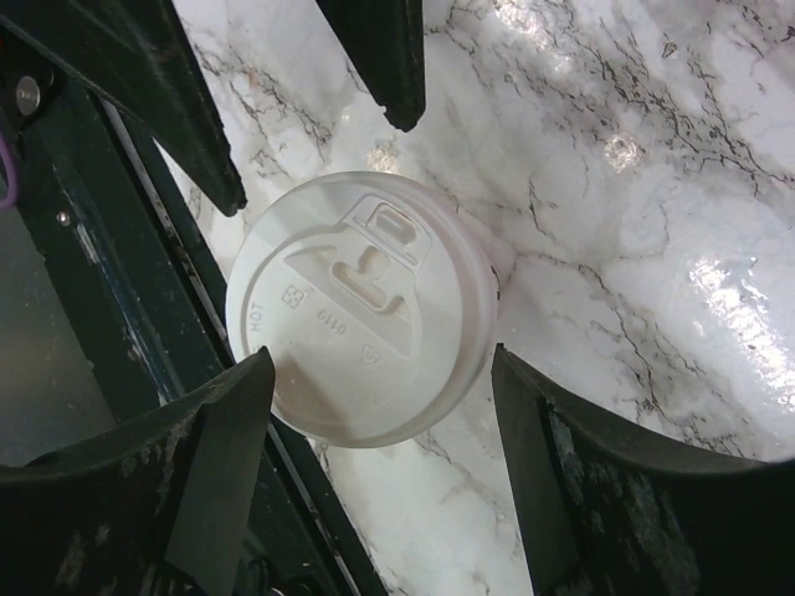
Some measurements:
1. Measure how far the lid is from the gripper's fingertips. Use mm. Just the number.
14
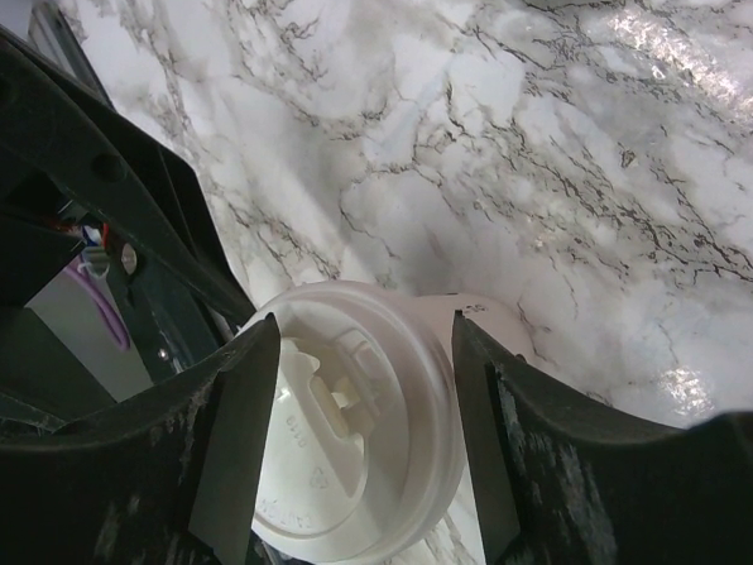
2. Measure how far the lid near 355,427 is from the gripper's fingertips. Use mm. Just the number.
28
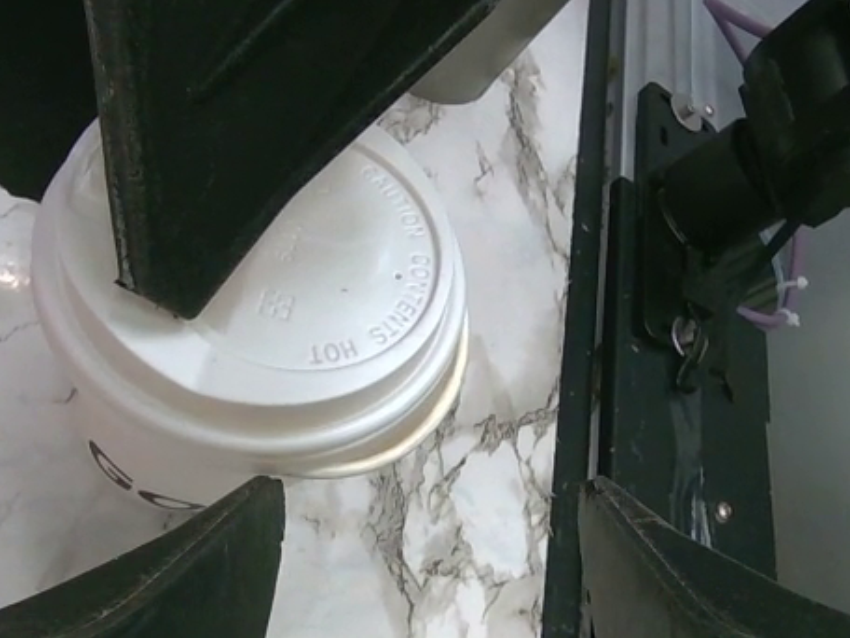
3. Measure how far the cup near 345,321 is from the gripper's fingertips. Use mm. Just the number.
39
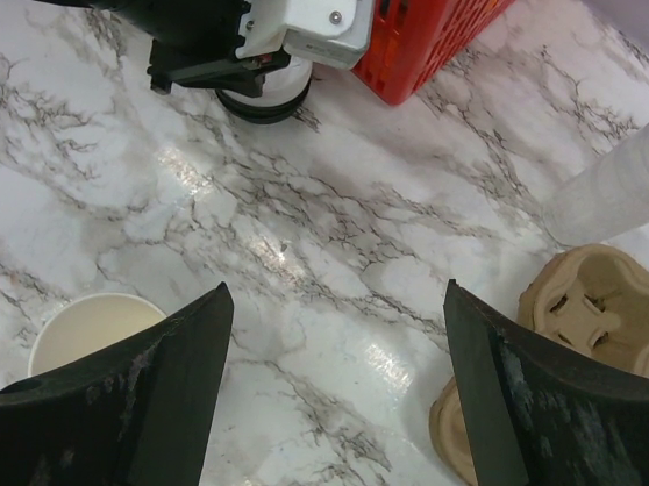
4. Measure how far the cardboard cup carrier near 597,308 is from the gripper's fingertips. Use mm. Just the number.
323
